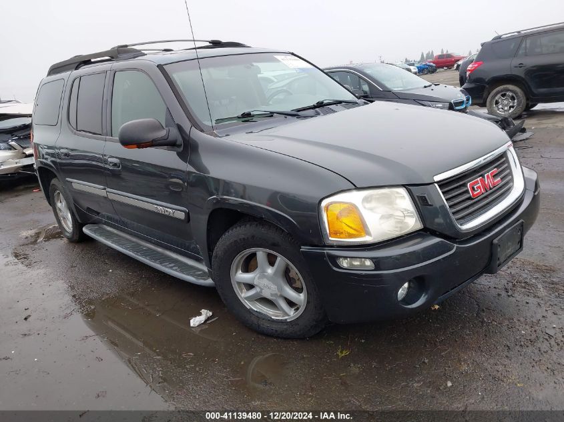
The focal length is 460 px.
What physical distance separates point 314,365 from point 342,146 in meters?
1.24

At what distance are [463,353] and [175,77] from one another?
100.0 inches

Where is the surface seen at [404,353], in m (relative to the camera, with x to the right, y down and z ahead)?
(0.69, 0.81, 2.58)

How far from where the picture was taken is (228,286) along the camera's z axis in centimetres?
289

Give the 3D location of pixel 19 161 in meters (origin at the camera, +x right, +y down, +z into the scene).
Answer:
(-4.69, -0.90, 8.17)

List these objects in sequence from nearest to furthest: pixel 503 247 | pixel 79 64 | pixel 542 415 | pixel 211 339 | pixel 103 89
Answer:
1. pixel 542 415
2. pixel 503 247
3. pixel 211 339
4. pixel 103 89
5. pixel 79 64

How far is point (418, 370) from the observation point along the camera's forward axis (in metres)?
2.44

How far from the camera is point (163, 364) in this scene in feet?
9.04

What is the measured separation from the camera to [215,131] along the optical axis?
2.91 meters

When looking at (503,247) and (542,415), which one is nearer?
(542,415)

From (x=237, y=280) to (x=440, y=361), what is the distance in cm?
125

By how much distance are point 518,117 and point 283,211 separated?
9041mm

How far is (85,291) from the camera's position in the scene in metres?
3.89

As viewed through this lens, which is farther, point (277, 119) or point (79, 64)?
point (79, 64)

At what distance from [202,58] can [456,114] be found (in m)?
1.93

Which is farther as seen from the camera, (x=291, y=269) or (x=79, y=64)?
(x=79, y=64)

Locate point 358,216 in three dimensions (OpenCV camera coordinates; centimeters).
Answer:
(37, 3, 221)

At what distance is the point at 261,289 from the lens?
9.05 feet

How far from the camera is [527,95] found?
362 inches

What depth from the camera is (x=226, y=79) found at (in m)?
3.37

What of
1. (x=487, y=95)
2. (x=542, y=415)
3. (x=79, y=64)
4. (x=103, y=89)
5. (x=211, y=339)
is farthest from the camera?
(x=487, y=95)

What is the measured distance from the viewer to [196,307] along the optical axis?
133 inches

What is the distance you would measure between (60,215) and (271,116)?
3.21m
